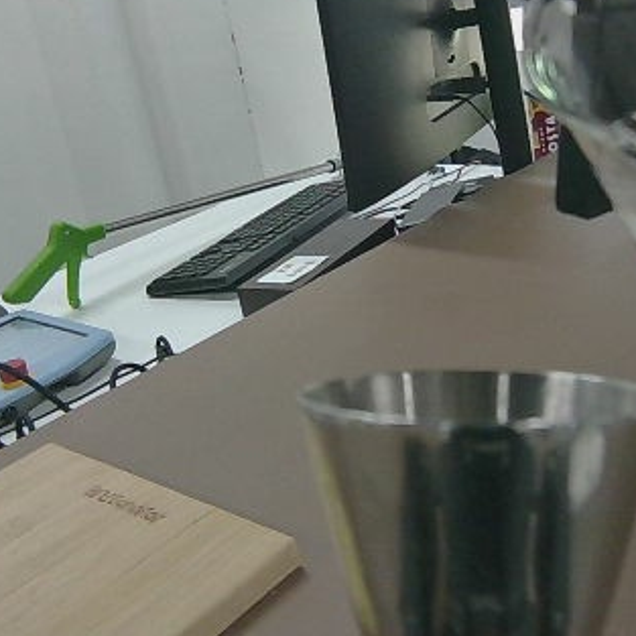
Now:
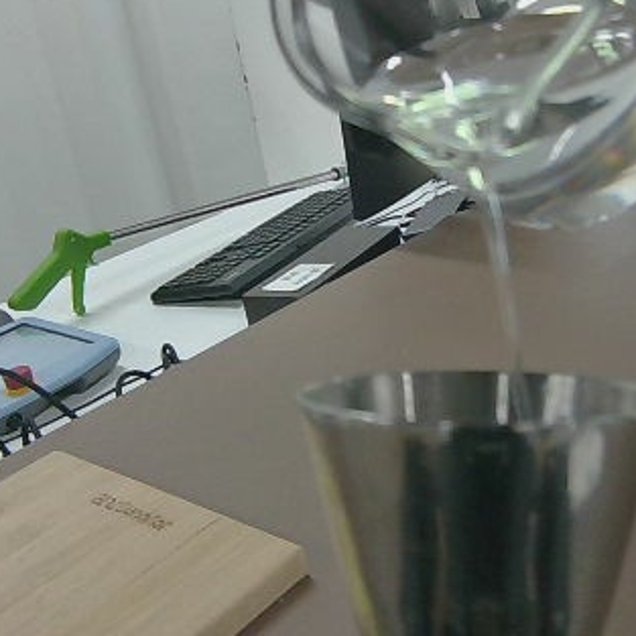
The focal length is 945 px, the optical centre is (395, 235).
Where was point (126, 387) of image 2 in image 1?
[121, 379]
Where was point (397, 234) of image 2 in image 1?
[392, 226]
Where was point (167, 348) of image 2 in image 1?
[161, 341]
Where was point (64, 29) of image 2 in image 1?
[58, 21]
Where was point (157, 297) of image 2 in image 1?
[152, 290]
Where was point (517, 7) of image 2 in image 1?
moved
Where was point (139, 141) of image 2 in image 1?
[134, 134]
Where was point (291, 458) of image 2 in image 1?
[285, 450]
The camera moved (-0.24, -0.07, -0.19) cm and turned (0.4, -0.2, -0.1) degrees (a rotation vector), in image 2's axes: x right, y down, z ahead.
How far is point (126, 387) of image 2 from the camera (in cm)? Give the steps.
In image 1: (121, 379)
Lens distortion: small
Without the rotation = (121, 379) rotated by (-0.4, 0.2, 0.1) degrees = (124, 385)
Disparity in x = 124 - 126 = -2 px, too small to triangulate
Depth by eye: about 89.5 cm
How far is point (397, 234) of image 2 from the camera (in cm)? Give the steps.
In image 1: (392, 226)
Lens distortion: small
Without the rotation = (392, 226) rotated by (-0.4, 0.2, 0.1) degrees = (395, 233)
Disparity in x = 395 - 397 = -2 px, too small to triangulate
Depth by eye: about 120.1 cm
